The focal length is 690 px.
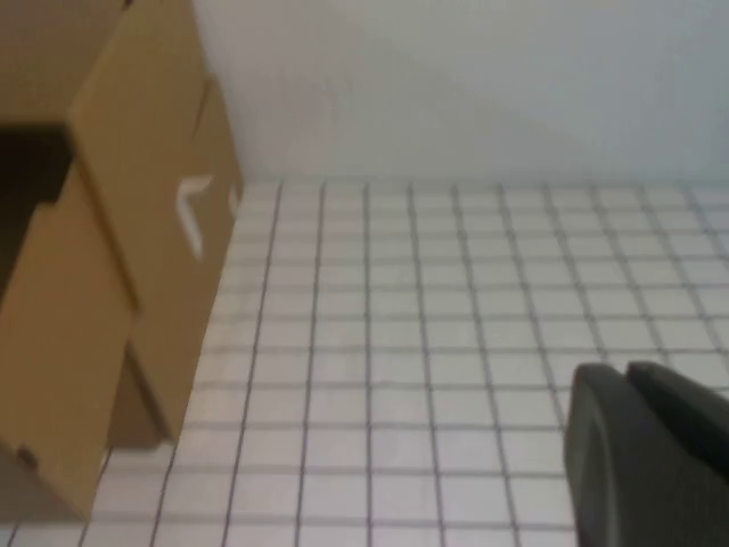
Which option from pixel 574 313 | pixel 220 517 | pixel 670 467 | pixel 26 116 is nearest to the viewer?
pixel 670 467

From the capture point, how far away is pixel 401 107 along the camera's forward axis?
2.245 ft

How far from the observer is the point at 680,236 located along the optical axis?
2.142 ft

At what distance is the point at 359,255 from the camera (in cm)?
66.4

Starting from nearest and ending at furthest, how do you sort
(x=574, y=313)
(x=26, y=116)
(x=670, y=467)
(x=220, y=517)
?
1. (x=670, y=467)
2. (x=26, y=116)
3. (x=220, y=517)
4. (x=574, y=313)

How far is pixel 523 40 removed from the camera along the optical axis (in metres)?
0.631

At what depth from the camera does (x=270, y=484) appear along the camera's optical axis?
0.486 metres

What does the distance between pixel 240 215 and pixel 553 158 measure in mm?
330

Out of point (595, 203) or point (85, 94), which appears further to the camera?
point (595, 203)

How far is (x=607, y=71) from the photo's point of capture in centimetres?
64.7

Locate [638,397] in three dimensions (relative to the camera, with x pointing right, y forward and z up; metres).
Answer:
(0.038, 0.092, -0.015)

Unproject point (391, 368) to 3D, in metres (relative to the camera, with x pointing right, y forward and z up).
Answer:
(0.029, 0.556, -0.071)

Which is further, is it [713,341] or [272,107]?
[272,107]

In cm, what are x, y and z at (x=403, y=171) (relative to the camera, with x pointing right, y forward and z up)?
(5.2, 73.7, 11.8)

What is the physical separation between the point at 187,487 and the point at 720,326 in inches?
17.23

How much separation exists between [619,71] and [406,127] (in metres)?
0.205

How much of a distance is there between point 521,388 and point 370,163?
0.309 metres

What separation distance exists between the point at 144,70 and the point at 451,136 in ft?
1.130

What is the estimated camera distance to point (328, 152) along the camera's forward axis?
0.725m

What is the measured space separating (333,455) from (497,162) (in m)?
0.373

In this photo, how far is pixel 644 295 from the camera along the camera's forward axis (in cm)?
60.0

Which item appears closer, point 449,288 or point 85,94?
point 85,94

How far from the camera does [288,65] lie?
660 mm
